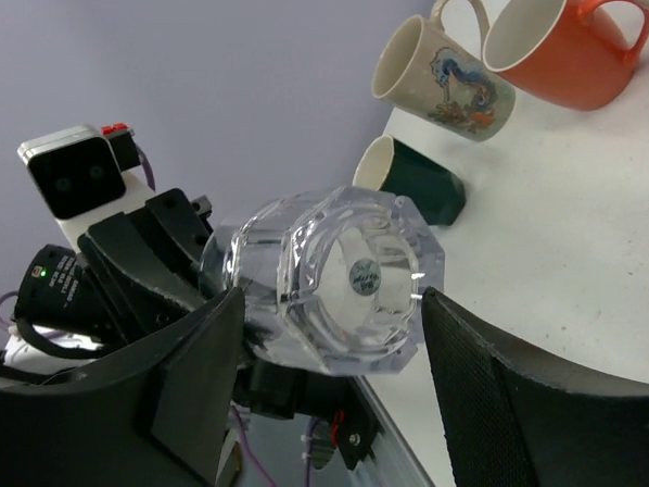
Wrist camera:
If you slide a card upward over the picture from the bottom, which of the dark teal cup or the patterned mug at (x=427, y=74) disappears sooner?
the dark teal cup
If a scanner swept across the photo starting from its right edge, which would it reach first, the dark teal cup or the orange mug at (x=555, y=44)?
the orange mug
A graduated filter darkens the photo progressively toward its top edge. Which of the dark teal cup or the orange mug at (x=555, y=44) gets darkened more?
the orange mug
If the photo is rotated 180 degrees, on which side of the patterned mug at (x=427, y=74) does the orange mug at (x=555, y=44) appear, left or right?
left
To make the centring error on the patterned mug at (x=427, y=74) worse, should the camera be rotated right or left?
left
